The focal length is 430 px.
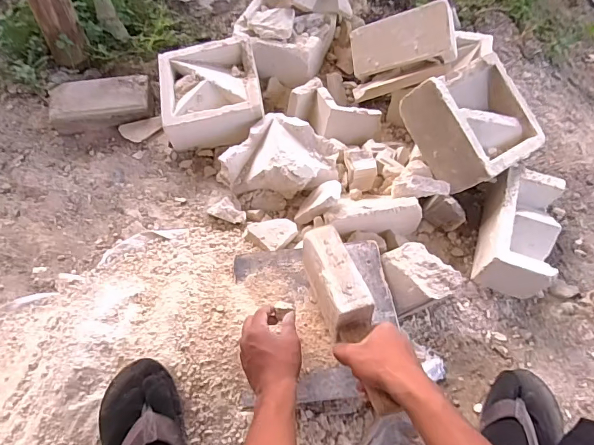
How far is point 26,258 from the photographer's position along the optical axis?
77.0cm

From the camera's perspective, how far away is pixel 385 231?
2.667ft

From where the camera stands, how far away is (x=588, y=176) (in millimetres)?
880

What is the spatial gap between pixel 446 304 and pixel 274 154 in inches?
16.22

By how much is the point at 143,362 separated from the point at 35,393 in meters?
0.17

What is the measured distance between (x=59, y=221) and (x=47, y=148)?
0.20 m

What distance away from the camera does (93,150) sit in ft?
2.97

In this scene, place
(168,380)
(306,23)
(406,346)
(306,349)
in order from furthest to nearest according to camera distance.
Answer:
(306,23)
(306,349)
(168,380)
(406,346)

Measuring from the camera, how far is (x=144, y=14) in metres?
1.07

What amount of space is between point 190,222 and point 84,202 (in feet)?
0.77

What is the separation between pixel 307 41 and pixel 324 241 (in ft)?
1.79

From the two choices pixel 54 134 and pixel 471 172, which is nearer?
pixel 471 172

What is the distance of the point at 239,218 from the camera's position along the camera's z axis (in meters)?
0.80

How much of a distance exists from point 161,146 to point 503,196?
0.67 meters

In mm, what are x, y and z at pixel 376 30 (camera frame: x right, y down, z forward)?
(164, -406, 923)

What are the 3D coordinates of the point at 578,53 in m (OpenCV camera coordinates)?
(0.856, -0.517, 1.376)

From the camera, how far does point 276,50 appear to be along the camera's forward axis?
0.93m

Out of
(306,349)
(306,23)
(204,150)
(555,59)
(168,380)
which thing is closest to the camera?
(168,380)

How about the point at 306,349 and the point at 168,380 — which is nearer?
the point at 168,380

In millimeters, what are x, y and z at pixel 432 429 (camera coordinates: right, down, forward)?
(127, 196, 407)

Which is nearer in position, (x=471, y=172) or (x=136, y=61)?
(x=471, y=172)

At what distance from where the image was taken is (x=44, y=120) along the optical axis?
95.3cm

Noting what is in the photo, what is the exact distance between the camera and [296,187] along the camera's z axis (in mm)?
791
